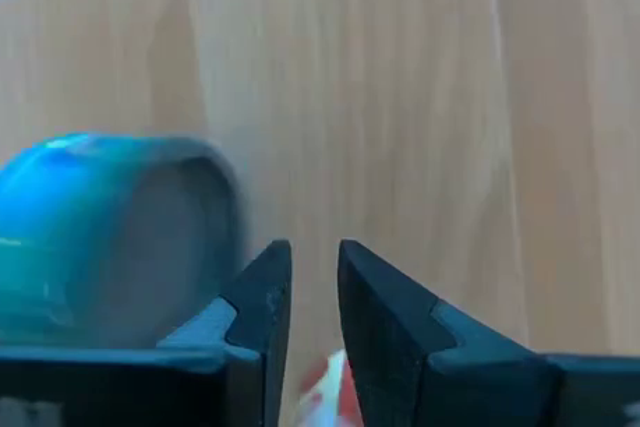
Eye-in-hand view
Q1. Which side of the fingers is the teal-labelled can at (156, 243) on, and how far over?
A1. Probably 4.6 cm to the left.

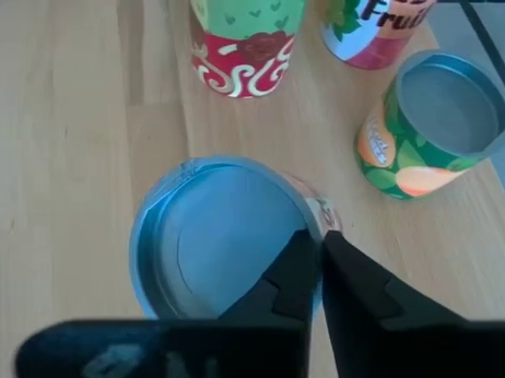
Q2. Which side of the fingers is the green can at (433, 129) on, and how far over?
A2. Probably 6.4 cm to the right.

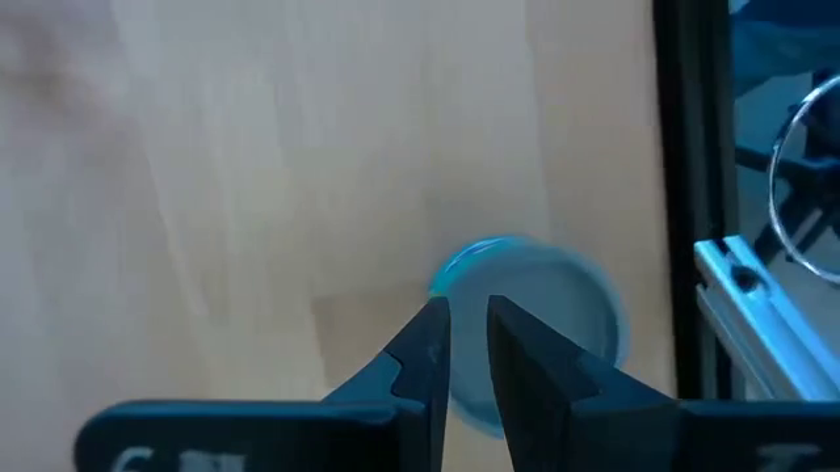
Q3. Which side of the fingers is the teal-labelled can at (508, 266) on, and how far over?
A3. Probably 2.0 cm to the right.

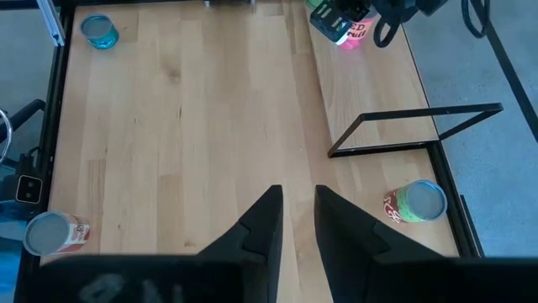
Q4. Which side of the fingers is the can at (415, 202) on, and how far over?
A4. Probably 22.0 cm to the right.

